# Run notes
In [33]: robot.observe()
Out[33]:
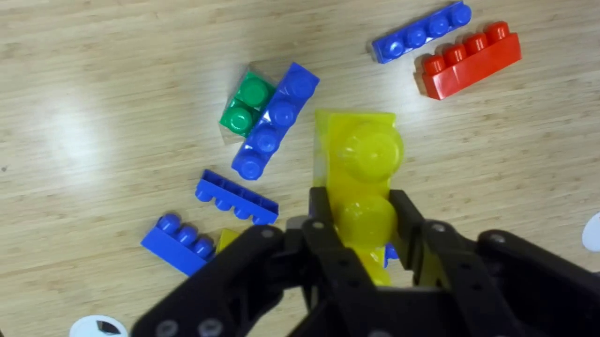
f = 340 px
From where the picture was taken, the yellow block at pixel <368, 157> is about 15.2 centimeters away.
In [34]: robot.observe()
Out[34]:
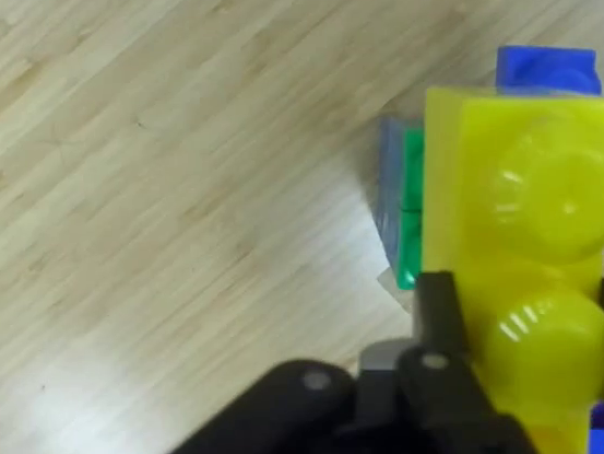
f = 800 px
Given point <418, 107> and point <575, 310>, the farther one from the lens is point <418, 107>.
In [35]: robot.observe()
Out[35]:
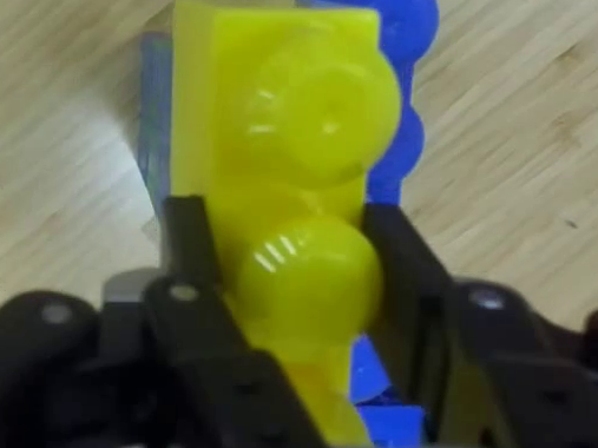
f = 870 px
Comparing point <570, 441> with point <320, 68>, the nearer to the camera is point <570, 441>.
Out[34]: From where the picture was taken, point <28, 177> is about 44.2 centimeters away.
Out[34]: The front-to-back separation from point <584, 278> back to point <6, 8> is 26.7 centimeters.
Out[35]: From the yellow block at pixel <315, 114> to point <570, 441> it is 7.4 centimeters.
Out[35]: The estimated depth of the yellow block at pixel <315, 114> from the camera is 15.4 centimeters.
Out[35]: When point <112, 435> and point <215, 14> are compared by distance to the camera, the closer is point <112, 435>.
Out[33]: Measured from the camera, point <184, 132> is 49.0 centimeters away.
